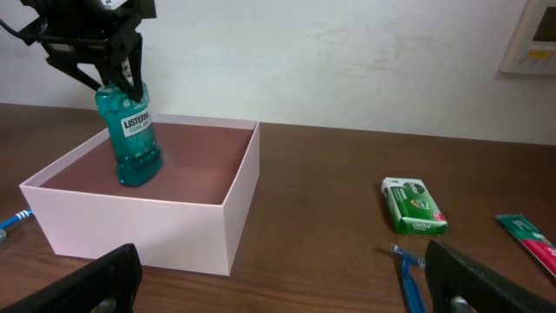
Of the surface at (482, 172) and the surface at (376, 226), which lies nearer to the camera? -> surface at (376, 226)
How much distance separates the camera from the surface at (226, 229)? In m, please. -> 0.258
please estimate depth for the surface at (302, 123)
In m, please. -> 0.631
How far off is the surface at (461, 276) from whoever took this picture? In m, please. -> 0.071
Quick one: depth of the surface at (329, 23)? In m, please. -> 0.523
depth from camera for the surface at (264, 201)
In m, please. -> 0.394
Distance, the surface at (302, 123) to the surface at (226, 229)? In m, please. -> 0.413
